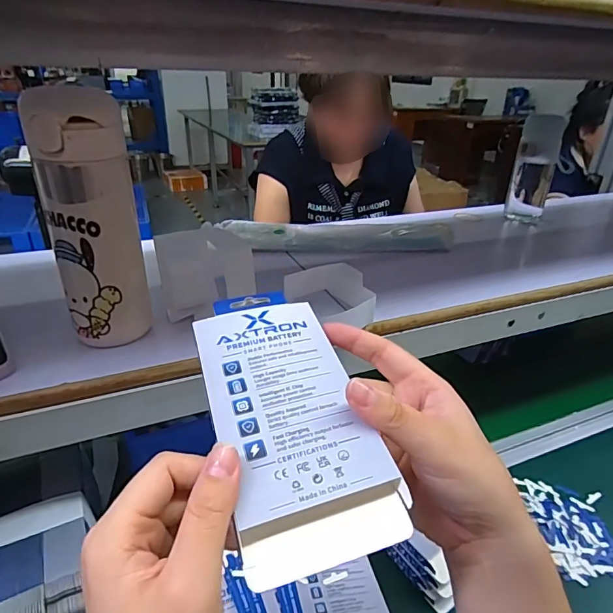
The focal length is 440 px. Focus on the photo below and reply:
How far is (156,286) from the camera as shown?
0.424 metres

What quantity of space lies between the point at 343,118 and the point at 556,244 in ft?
1.872

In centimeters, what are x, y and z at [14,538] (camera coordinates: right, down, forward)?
(-24.7, 19.6, 37.6)

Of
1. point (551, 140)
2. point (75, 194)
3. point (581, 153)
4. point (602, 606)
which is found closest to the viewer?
point (75, 194)

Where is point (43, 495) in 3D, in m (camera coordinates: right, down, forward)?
(-0.244, 0.176, 0.413)

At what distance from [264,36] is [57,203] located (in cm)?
18.4

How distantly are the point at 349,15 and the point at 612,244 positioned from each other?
37.76 inches

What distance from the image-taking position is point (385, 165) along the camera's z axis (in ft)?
3.768

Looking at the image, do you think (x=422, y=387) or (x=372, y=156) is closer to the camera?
(x=422, y=387)

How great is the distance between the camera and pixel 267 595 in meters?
0.385

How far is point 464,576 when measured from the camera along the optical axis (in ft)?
0.820

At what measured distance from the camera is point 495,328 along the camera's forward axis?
0.506 meters

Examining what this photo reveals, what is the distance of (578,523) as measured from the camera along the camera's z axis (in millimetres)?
493

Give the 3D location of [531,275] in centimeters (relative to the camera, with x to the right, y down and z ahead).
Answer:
(51.7, -7.1, 102.1)

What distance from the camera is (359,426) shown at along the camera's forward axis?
0.227m

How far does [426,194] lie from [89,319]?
263.8 centimetres

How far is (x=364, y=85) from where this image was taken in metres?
0.896

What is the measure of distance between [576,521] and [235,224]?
1.774ft

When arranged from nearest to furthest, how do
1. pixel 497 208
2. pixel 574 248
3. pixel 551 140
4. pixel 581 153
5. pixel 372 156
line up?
pixel 551 140 → pixel 497 208 → pixel 574 248 → pixel 372 156 → pixel 581 153

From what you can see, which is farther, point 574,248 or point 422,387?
point 574,248

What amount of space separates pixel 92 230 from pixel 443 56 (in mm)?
289

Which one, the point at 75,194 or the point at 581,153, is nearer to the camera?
the point at 75,194

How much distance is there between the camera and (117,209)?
34.3 centimetres
